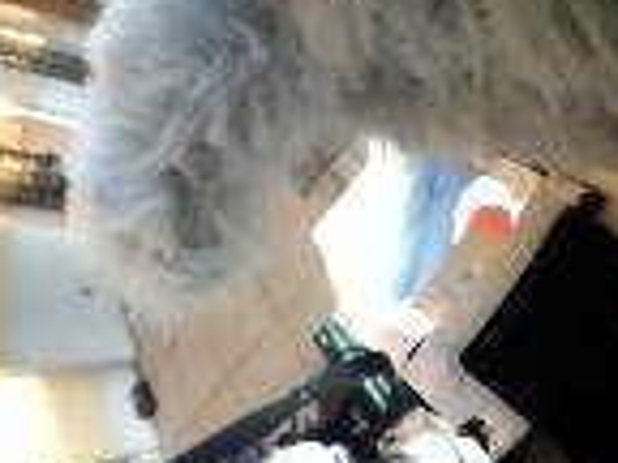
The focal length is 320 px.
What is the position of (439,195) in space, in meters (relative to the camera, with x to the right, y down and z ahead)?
(0.183, -0.054, 0.440)

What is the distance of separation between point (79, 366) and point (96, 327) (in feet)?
1.60

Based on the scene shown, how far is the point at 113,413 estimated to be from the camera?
8.030 ft

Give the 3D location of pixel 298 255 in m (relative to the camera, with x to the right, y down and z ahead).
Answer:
(-0.056, 0.119, 1.667)

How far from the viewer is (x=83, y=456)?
1.98 m

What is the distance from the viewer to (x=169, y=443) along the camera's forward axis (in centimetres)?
237.5

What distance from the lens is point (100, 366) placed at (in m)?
2.71

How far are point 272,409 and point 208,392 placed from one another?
214.3cm

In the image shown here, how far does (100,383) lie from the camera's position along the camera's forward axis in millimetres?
2581

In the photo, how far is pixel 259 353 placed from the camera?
1762 millimetres

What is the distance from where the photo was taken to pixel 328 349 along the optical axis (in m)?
0.60

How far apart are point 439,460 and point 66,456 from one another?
3053 millimetres

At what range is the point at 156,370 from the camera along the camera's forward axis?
2.60m

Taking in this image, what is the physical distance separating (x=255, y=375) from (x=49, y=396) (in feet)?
6.91

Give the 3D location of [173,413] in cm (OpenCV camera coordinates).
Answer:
(-115.2, 148.6, 234.9)

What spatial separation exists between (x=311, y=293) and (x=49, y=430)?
8.495ft

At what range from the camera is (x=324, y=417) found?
0.64 meters
